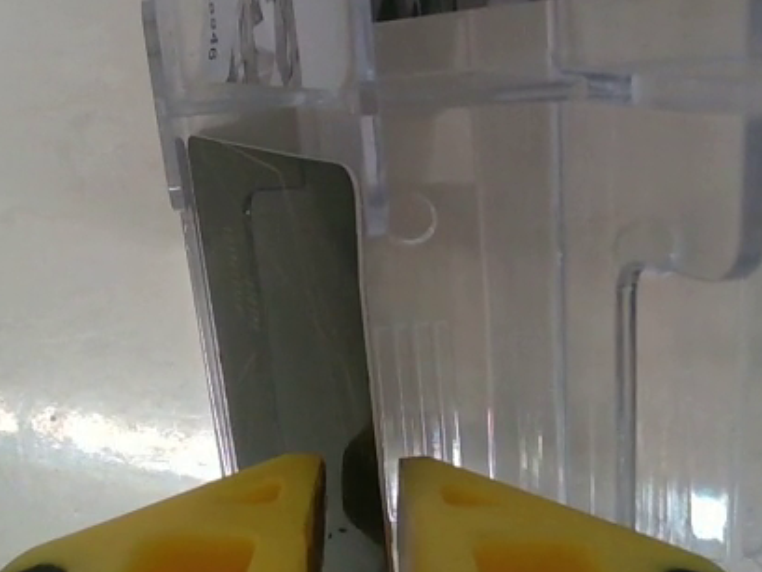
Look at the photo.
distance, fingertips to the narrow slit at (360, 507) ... 0.4 centimetres
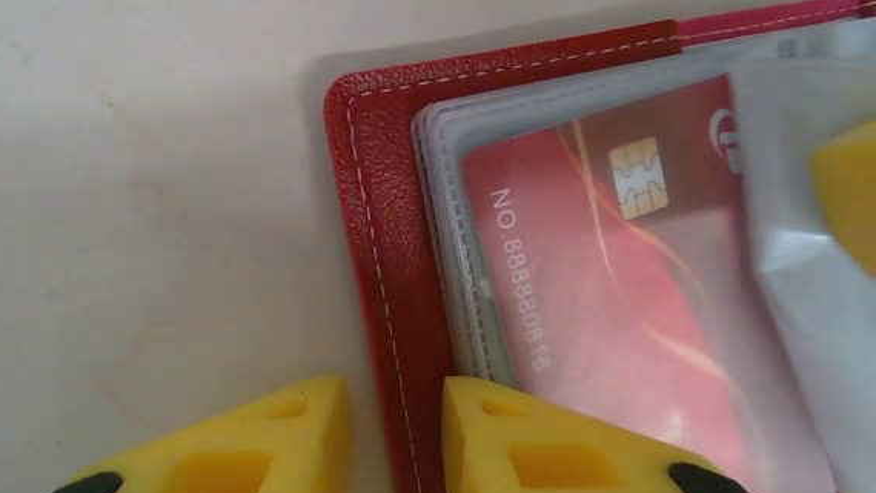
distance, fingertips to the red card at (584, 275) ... 3.5 centimetres
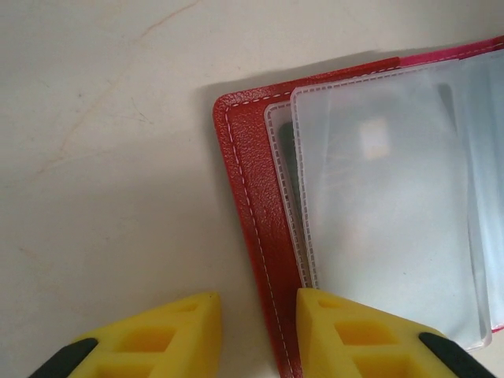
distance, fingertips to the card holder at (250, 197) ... 3.3 centimetres
